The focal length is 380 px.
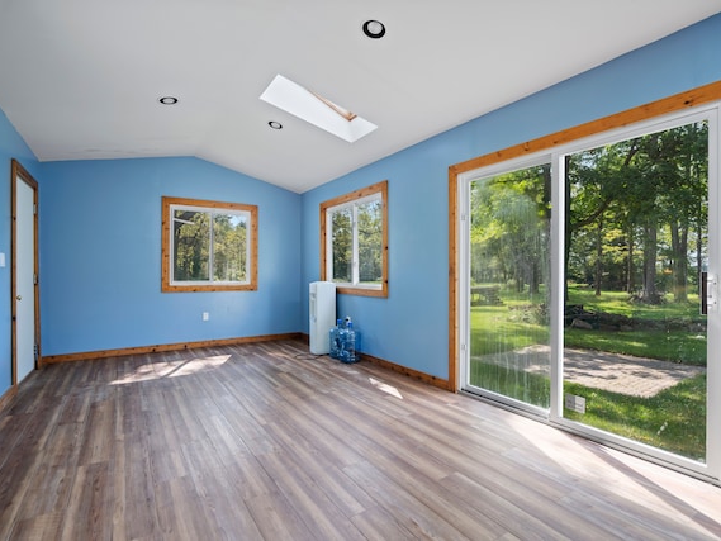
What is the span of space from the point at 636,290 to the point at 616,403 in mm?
748

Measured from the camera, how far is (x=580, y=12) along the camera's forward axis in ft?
6.83

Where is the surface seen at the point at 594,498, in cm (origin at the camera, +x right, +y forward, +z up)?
(116, 190, -113)

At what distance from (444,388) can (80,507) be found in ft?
9.19

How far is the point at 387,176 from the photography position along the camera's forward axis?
4.41 metres

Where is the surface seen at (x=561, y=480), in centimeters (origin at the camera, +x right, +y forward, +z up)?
(108, 205, -113)

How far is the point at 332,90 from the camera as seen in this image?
3.23 m

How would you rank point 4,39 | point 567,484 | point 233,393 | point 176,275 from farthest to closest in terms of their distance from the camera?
point 176,275
point 233,393
point 4,39
point 567,484

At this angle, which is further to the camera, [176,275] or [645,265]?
[176,275]

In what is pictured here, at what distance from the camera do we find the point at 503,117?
3102 millimetres

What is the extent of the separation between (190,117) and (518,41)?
127 inches

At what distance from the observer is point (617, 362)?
8.28ft

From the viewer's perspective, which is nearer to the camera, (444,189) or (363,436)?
(363,436)

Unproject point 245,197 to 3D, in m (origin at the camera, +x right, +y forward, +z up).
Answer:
(-1.78, 5.86, 1.13)

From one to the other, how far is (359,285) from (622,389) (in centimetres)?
317

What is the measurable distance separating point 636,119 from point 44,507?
380cm

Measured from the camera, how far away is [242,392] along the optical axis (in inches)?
140

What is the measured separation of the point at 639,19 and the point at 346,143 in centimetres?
277

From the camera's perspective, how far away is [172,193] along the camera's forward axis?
5.31 meters

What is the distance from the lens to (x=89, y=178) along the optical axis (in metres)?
4.83

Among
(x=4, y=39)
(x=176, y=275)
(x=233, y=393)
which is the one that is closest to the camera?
(x=4, y=39)

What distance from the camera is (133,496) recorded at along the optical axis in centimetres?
190

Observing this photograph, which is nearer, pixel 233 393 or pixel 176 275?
pixel 233 393
